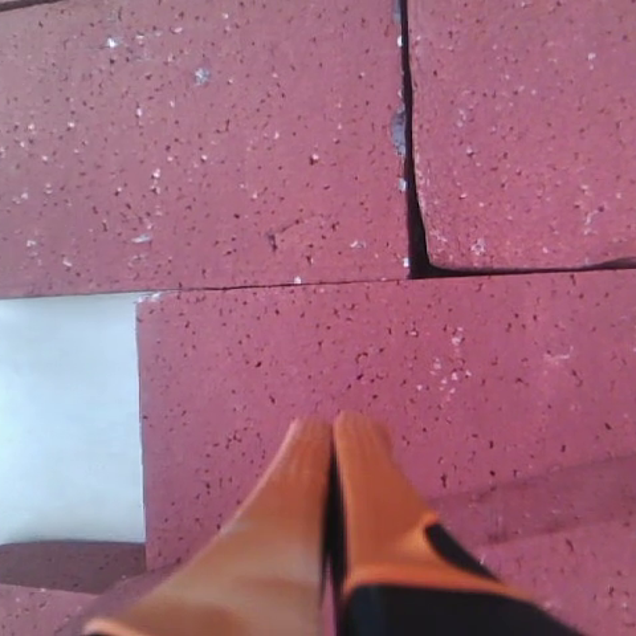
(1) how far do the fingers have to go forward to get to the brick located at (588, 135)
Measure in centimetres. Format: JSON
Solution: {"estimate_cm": 12}
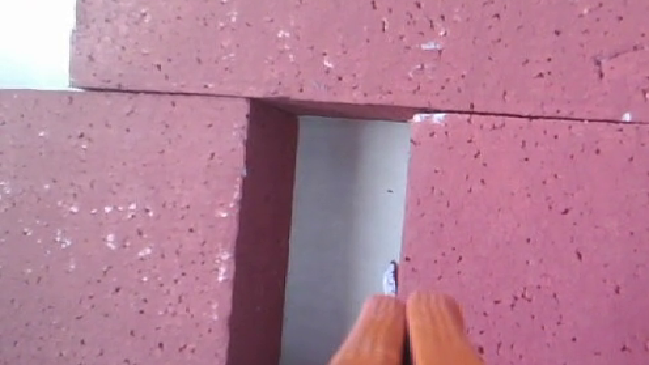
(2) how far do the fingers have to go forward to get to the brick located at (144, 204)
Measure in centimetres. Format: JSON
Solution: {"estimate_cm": 11}
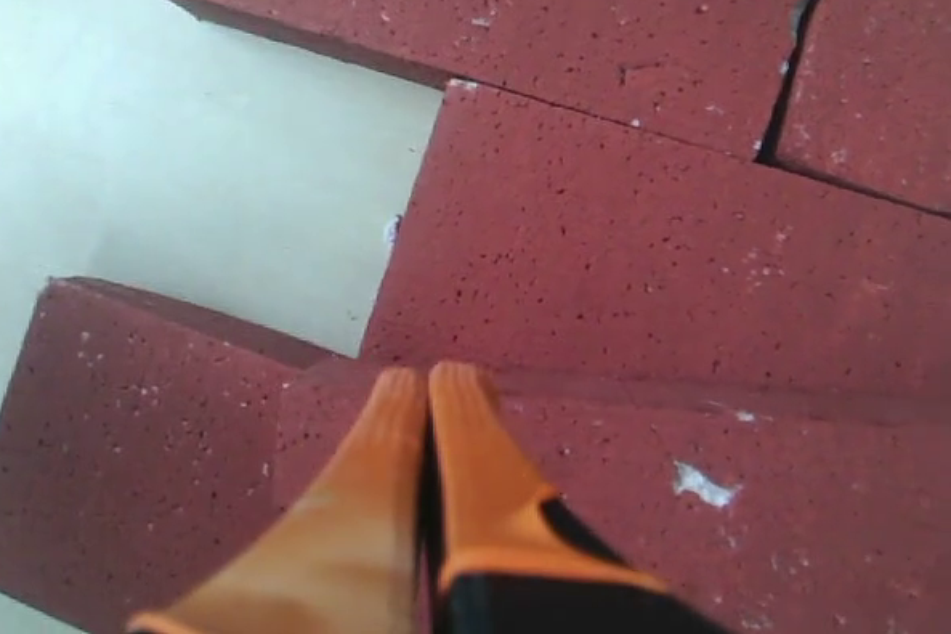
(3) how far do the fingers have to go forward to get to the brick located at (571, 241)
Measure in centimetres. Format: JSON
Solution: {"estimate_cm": 16}
